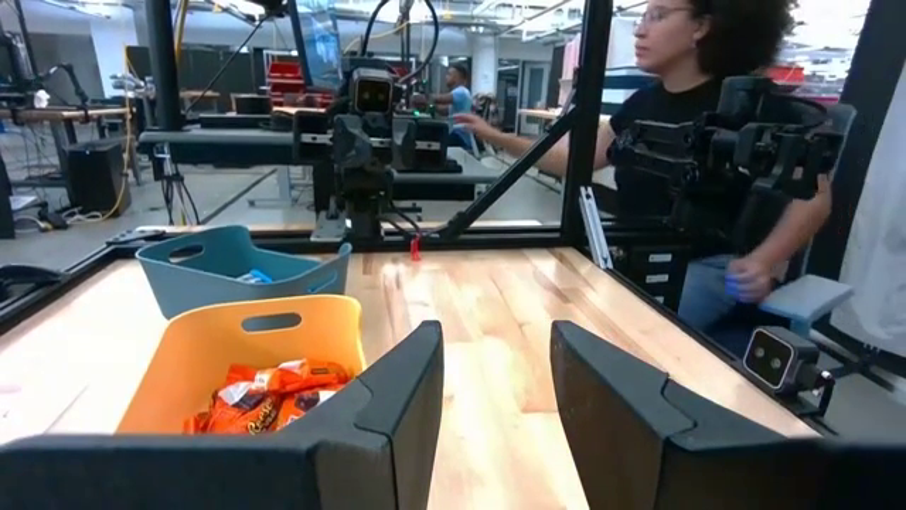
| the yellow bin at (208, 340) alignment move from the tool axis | 8.2 inches left, 5.1 inches down. |
